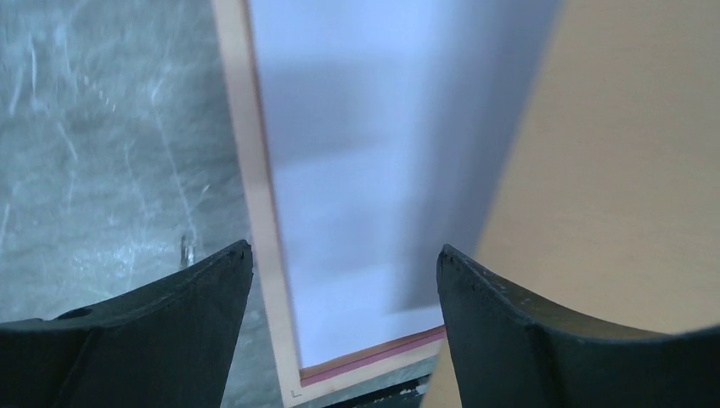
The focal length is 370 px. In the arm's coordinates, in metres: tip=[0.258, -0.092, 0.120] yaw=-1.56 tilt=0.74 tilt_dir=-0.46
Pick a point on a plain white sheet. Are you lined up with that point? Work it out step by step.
Plain white sheet: at (366, 169)
Where the gripper would land if lowered straight down: (286, 193)
Error right in the image ≈ 0.059 m
Error up in the image ≈ 0.014 m
Image right, in the arm's axes = (cos(yaw), sin(yaw)) = (cos(-1.56), sin(-1.56)) = (0.011, -1.000)
Image up, in the arm's axes = (-sin(yaw), cos(yaw)) = (1.000, 0.011)
Move = error right × image right + error up × image up = 0.059 × (0.011, -1.000) + 0.014 × (1.000, 0.011) = (0.015, -0.059) m
New position = tip + move = (0.258, -0.092) + (0.015, -0.059) = (0.273, -0.151) m
Length of the move = √(0.015² + (-0.059)²) = 0.061 m
Lined up (within 0.02 m)? 0.061 ≥ 0.02, so no
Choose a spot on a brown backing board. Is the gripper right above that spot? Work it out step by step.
Brown backing board: at (612, 169)
Where the gripper would land if lowered straight down: (286, 193)
Error right in the image ≈ 0.111 m
Error up in the image ≈ 0.033 m
Image right, in the arm's axes = (cos(yaw), sin(yaw)) = (cos(-1.56), sin(-1.56)) = (0.011, -1.000)
Image up, in the arm's axes = (-sin(yaw), cos(yaw)) = (1.000, 0.011)
Move = error right × image right + error up × image up = 0.111 × (0.011, -1.000) + 0.033 × (1.000, 0.011) = (0.034, -0.111) m
New position = tip + move = (0.258, -0.092) + (0.034, -0.111) = (0.292, -0.203) m
Length of the move = √(0.034² + (-0.111)²) = 0.116 m
Lined up (within 0.02 m)? 0.116 ≥ 0.02, so no
